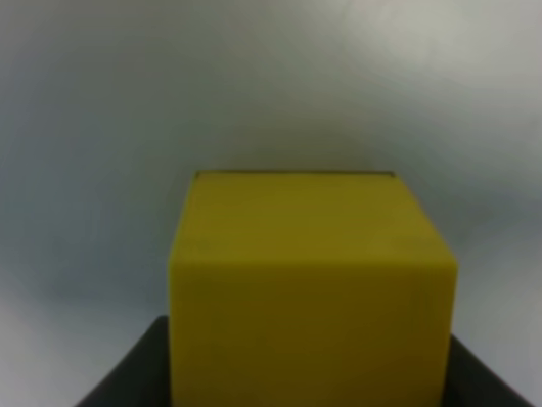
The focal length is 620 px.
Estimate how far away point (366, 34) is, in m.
0.126
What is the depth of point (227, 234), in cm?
9.6
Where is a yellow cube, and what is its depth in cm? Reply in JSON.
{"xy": [309, 299], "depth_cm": 8.9}
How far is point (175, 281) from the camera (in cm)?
8.8
